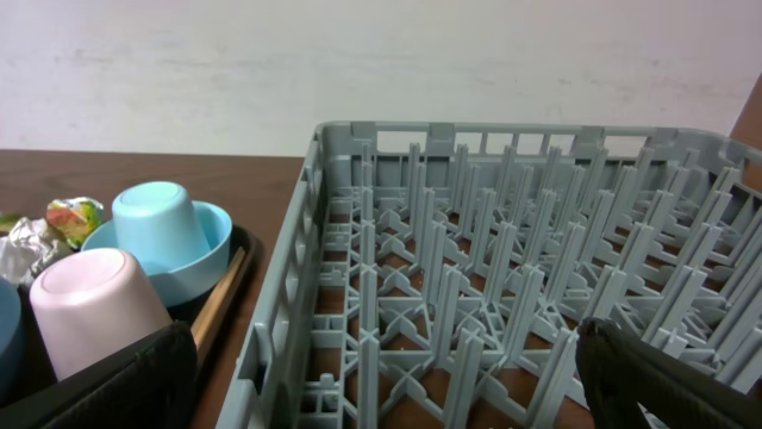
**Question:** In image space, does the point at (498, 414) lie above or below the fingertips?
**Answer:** below

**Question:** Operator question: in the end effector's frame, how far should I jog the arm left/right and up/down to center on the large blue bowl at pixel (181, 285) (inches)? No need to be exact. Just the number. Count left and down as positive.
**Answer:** (6, 4)

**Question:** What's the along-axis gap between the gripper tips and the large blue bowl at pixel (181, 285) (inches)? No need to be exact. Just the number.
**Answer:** 7

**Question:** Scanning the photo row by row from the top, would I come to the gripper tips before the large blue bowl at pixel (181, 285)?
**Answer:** no

